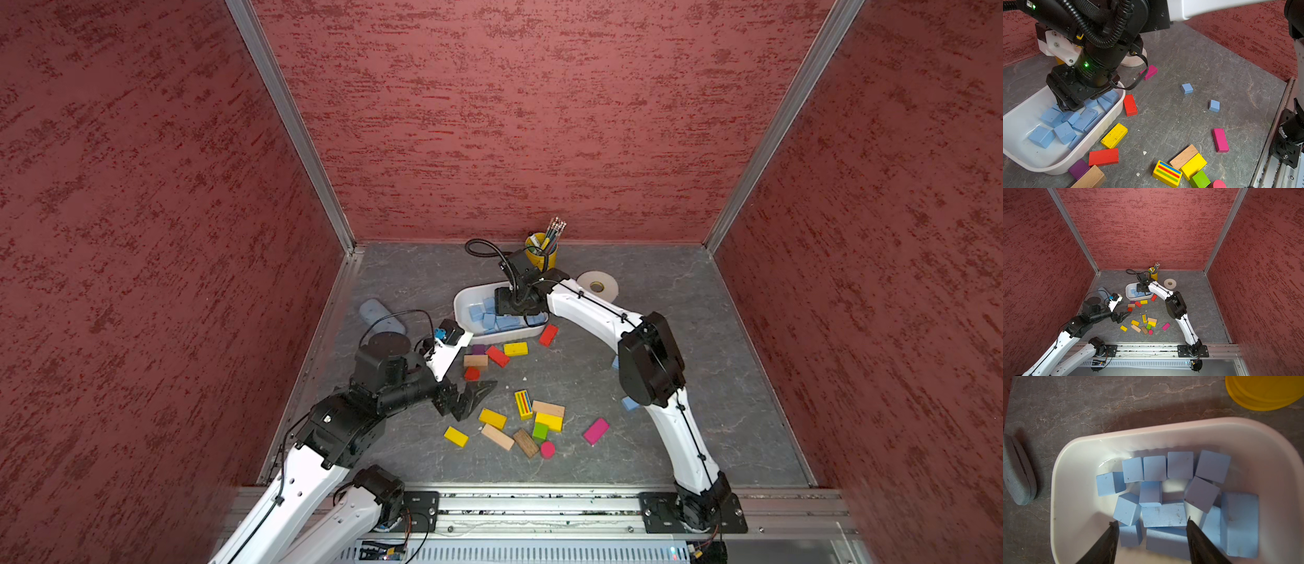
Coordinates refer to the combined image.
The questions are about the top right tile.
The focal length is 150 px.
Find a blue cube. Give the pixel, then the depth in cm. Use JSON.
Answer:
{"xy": [1187, 88], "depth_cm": 49.1}

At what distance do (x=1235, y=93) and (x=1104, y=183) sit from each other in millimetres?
477

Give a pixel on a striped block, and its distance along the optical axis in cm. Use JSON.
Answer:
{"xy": [1166, 174], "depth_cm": 30.7}

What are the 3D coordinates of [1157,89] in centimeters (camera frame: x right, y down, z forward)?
(1.5, -1.3, 49.6)

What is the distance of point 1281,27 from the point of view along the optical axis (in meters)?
0.564

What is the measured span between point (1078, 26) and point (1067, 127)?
24.1 cm

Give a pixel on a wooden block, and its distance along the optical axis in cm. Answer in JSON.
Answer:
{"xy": [1087, 181], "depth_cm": 29.2}

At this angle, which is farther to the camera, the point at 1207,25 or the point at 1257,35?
the point at 1207,25

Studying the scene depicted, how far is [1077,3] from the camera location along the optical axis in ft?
0.606

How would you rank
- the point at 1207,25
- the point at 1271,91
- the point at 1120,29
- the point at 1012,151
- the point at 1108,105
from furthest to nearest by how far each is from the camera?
1. the point at 1207,25
2. the point at 1271,91
3. the point at 1108,105
4. the point at 1012,151
5. the point at 1120,29

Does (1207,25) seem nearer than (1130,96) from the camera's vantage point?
No

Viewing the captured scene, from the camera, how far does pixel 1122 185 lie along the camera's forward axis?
12.41 inches

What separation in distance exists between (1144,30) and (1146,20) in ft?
0.043

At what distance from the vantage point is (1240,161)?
0.364 meters

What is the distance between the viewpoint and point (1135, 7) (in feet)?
0.545

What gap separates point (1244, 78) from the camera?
0.578 meters

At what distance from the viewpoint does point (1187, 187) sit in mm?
318

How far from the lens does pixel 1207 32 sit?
78.7 centimetres

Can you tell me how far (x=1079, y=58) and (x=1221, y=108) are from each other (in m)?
0.404

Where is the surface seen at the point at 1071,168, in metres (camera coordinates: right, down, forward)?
(-0.159, 0.138, 0.307)
